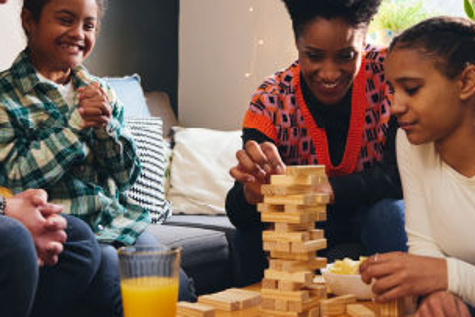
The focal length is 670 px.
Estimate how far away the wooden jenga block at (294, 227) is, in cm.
121.2
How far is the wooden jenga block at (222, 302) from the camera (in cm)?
121.9
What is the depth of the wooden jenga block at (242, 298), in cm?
125.8
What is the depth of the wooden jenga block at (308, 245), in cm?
119.0
